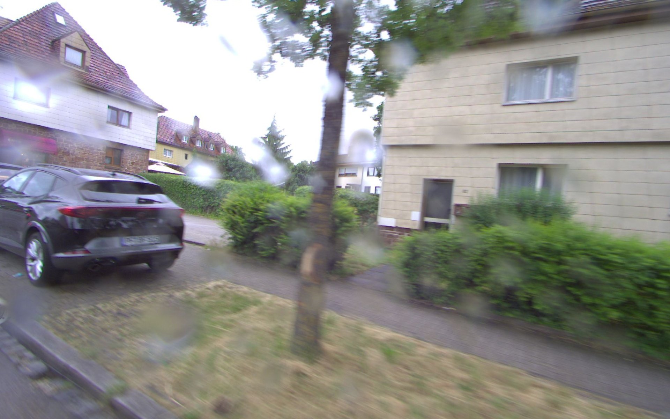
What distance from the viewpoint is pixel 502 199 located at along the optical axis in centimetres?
813

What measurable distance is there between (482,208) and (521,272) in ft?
10.9

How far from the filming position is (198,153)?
188ft

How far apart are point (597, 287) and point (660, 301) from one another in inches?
23.4

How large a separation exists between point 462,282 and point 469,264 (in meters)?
0.30

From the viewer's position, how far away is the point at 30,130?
19136 mm

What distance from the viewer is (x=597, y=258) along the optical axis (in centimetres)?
438

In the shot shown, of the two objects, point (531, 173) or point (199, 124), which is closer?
point (531, 173)

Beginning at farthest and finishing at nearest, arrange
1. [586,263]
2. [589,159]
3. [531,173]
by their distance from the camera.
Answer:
[531,173]
[589,159]
[586,263]

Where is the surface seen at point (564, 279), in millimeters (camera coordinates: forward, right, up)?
(4478, 2968, -759)

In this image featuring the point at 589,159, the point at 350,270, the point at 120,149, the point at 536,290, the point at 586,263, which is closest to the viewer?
the point at 586,263

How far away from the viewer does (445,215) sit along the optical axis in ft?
34.7

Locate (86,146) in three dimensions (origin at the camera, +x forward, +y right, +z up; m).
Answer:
(21.57, -15.70, 4.39)

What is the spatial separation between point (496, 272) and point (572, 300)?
969mm

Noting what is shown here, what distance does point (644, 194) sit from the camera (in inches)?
319

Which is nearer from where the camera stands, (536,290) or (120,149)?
(536,290)

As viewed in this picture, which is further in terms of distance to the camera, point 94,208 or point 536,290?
point 536,290

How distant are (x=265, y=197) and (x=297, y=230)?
3.99 feet

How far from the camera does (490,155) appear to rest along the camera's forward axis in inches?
385

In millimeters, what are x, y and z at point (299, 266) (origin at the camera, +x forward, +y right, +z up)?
(6763, -720, -896)

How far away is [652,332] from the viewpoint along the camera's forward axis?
421 centimetres

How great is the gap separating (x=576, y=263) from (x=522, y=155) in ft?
19.2

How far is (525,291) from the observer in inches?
191
